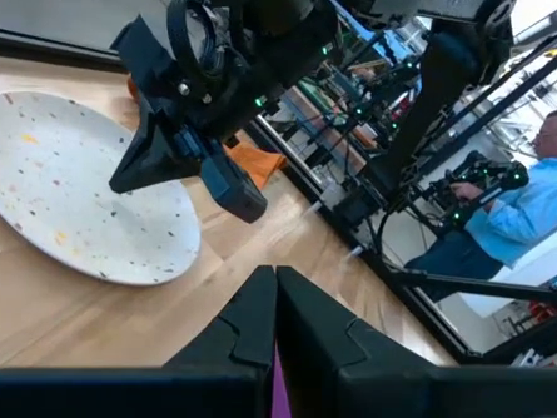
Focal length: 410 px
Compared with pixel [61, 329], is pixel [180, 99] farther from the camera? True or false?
True

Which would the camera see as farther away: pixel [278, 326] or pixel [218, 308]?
Pixel [218, 308]

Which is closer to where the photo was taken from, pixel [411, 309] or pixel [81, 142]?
Pixel [81, 142]

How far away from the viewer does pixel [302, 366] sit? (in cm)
7.7 cm

